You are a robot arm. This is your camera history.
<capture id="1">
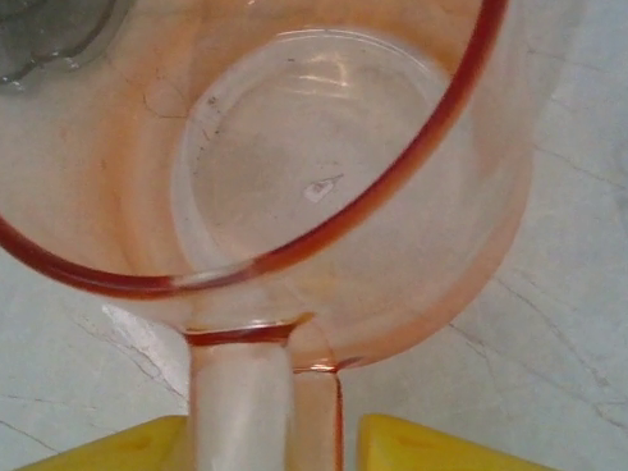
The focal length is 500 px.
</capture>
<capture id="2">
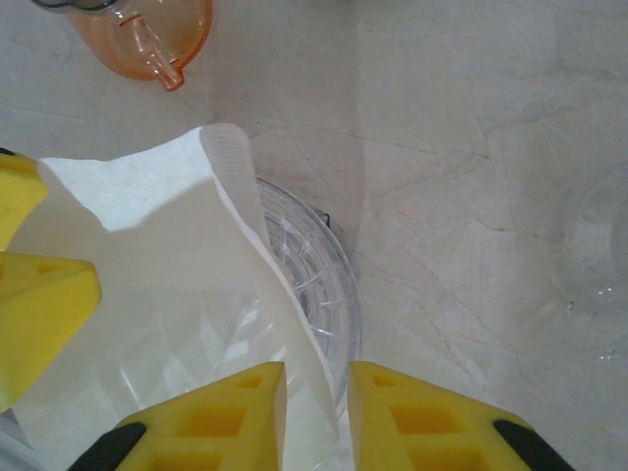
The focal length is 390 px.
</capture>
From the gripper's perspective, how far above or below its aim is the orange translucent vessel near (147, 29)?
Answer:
Up 8.3 cm.
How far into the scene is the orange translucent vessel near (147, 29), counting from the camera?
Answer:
About 24.2 cm.
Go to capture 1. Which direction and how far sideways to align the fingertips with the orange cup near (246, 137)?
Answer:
Left 0.7 cm.
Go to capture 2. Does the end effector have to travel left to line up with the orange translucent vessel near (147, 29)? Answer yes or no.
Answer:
Yes.
